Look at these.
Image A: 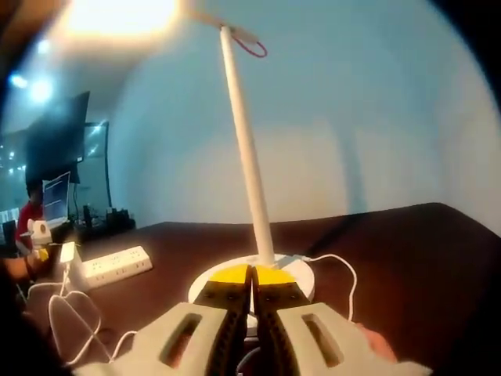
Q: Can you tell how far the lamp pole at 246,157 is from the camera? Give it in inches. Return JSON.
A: {"value_in": 7}
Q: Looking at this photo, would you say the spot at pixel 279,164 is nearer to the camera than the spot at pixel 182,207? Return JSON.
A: {"value": true}
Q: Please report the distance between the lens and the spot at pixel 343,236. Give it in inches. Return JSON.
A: {"value_in": 10}
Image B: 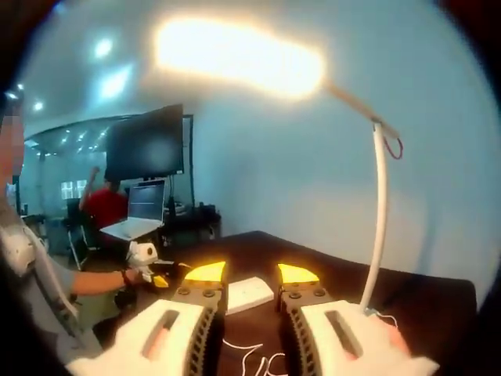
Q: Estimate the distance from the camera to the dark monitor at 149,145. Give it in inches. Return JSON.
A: {"value_in": 29}
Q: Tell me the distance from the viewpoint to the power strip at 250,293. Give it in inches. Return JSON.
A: {"value_in": 14}
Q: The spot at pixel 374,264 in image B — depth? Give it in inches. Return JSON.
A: {"value_in": 8}
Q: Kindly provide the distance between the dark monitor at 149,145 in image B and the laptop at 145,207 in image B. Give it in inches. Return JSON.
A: {"value_in": 14}
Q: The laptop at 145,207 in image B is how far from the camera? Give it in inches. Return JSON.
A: {"value_in": 33}
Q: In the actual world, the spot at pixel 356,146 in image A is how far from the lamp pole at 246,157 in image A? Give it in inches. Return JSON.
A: {"value_in": 13}
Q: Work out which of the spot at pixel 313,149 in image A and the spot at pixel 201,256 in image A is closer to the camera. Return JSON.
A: {"value": "spot at pixel 201,256 in image A"}
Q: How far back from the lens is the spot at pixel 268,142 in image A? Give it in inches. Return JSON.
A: {"value_in": 19}
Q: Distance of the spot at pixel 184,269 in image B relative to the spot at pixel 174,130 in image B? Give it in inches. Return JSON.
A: {"value_in": 25}
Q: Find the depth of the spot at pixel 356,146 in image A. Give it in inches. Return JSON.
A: {"value_in": 14}
